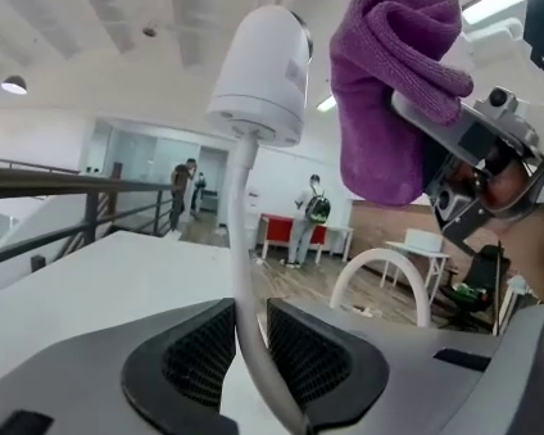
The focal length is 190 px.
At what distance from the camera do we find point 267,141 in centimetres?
13.8

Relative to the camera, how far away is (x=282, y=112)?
0.115m

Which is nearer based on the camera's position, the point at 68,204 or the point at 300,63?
the point at 300,63

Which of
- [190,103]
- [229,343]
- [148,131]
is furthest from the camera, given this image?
[148,131]

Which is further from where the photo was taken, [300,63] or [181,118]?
[181,118]

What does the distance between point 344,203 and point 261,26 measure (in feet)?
16.659

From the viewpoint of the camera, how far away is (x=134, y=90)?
3.088 meters

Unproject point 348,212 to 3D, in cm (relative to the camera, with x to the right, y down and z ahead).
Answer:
(196.4, -11.9, 489.7)

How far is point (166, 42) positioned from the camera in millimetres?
2594

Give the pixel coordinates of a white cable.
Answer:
[245,263]

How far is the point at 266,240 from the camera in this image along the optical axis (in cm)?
358.8

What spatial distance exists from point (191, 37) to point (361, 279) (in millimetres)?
5303

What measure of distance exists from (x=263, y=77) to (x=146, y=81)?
4.976m

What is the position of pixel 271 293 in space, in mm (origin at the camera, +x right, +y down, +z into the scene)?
(4, 945, 2354)

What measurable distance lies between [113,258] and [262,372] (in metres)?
0.744

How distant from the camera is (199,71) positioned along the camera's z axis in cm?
342.0

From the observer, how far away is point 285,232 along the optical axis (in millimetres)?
3676

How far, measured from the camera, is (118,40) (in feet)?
7.376
